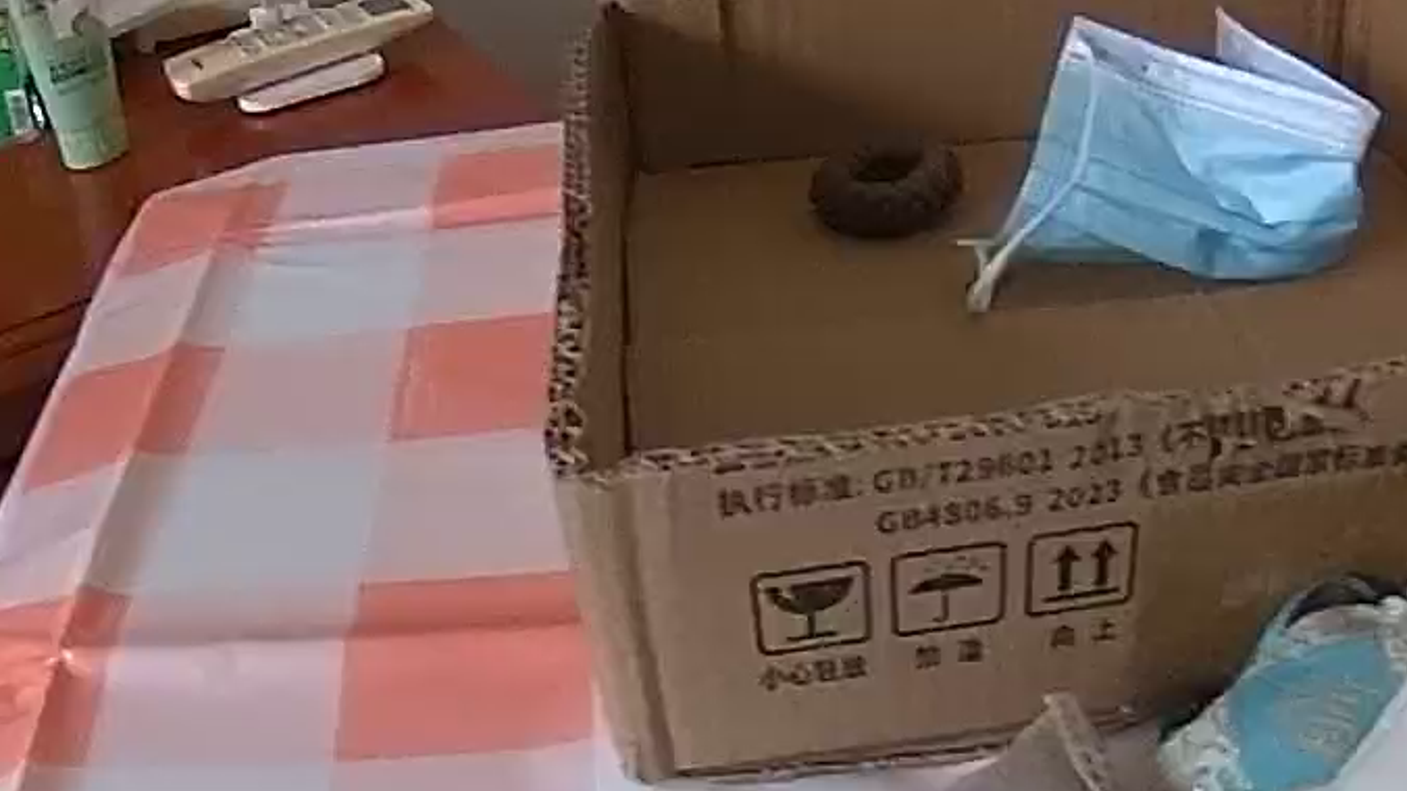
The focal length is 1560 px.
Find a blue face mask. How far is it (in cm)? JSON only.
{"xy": [1197, 165], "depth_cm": 39.3}
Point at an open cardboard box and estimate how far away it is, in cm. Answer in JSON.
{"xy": [1177, 498], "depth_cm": 26.6}
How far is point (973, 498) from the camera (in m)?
0.26
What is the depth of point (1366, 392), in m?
0.26
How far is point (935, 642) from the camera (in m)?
0.28
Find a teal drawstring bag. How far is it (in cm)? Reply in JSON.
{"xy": [1301, 717], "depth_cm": 25.5}
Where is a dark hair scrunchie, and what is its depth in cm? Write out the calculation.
Pixel: (885, 186)
Endpoints: (808, 201), (961, 185)
Apparent size = √((961 − 808)² + (201 − 185)²) = 154 px
Real size ≈ 4.5 cm
Depth = focal length × real size / apparent size = 1560 × 4.5 / 154 = 45.6 cm
